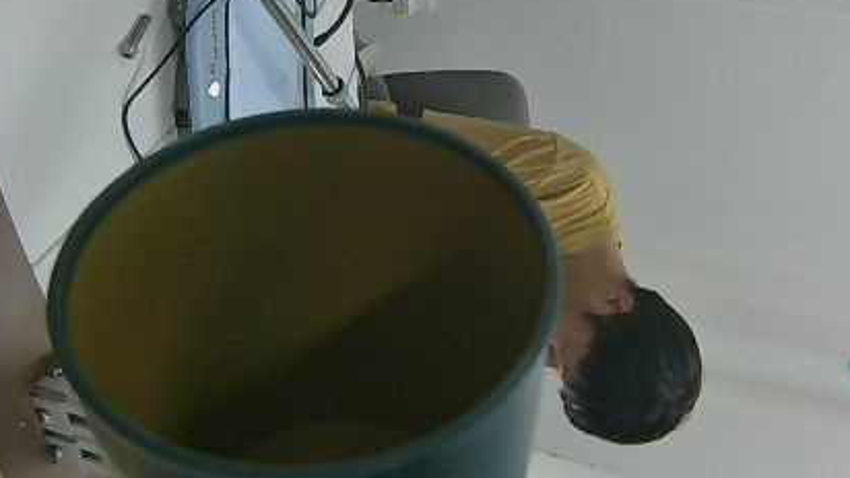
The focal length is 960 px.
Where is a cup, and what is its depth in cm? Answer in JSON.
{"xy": [304, 301], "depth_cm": 19.1}
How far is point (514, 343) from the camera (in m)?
0.163
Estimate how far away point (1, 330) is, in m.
0.518
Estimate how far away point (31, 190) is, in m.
0.682
